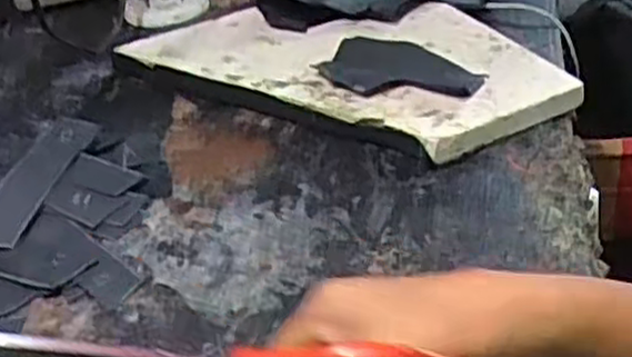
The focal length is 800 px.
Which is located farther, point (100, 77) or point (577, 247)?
point (100, 77)

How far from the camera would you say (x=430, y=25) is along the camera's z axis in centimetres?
67.5

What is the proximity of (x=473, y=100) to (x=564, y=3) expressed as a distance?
0.85 m

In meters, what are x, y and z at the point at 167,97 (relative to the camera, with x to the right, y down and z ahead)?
(-0.122, -0.067, 0.677)

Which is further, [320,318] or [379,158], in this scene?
[379,158]

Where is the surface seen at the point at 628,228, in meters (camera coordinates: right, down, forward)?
(0.298, 0.048, 0.749)

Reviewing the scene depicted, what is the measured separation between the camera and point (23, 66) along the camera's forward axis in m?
0.77

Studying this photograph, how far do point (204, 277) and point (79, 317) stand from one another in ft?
0.24

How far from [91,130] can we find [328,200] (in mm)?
185

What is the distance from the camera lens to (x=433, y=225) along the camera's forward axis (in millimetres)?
497

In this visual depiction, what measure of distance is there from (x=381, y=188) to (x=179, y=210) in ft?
0.45

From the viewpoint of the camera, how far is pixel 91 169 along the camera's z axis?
0.56 metres

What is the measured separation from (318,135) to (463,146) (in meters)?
0.11

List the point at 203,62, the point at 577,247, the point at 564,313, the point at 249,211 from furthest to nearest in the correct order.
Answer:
the point at 203,62
the point at 249,211
the point at 577,247
the point at 564,313

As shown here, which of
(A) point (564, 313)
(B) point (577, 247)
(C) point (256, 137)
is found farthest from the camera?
(C) point (256, 137)

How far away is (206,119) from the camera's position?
0.65m

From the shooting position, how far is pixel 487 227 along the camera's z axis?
0.48 metres

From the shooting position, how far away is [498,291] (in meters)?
0.29

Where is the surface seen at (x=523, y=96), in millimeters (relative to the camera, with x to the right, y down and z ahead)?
(152, -60, 582)

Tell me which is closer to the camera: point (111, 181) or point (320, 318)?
point (320, 318)

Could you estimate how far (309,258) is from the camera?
483 millimetres

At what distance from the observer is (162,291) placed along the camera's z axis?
482mm
